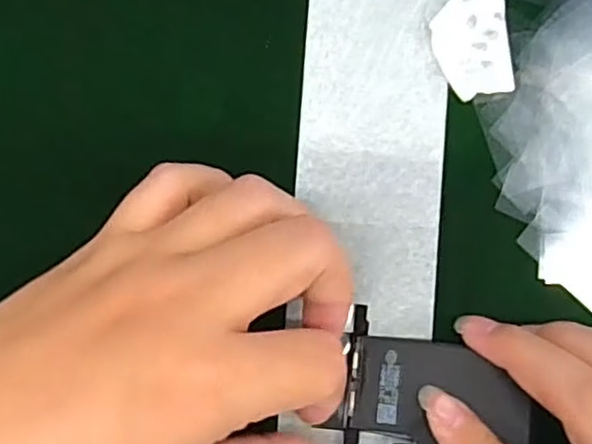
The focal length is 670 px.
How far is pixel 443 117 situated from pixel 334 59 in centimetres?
4.3

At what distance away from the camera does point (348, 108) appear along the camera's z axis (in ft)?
0.759

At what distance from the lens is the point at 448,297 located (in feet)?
0.753

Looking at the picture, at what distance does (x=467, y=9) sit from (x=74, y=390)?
17.6cm

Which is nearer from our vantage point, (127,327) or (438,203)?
(127,327)

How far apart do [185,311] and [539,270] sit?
0.438 ft

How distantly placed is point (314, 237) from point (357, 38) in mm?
86

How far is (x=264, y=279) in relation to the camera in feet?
0.579

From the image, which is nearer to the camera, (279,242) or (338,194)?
(279,242)

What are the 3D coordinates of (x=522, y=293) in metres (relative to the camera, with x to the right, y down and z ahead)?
(0.080, 0.025, 0.234)

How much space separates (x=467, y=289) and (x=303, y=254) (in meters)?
0.077

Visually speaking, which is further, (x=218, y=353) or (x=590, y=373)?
(x=590, y=373)

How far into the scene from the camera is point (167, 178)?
200 millimetres

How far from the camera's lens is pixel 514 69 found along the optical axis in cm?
23.8

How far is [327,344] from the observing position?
0.182 m

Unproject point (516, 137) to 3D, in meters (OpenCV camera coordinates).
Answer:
(0.079, -0.030, 0.237)

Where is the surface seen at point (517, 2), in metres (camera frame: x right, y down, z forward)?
(0.079, -0.078, 0.238)

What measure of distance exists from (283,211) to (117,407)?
0.227 ft

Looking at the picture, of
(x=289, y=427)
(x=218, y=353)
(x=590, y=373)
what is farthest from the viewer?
(x=289, y=427)

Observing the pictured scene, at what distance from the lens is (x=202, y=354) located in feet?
0.525

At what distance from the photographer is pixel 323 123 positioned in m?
0.231

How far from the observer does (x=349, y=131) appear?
0.231 m

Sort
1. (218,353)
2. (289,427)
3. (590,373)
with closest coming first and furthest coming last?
(218,353), (590,373), (289,427)
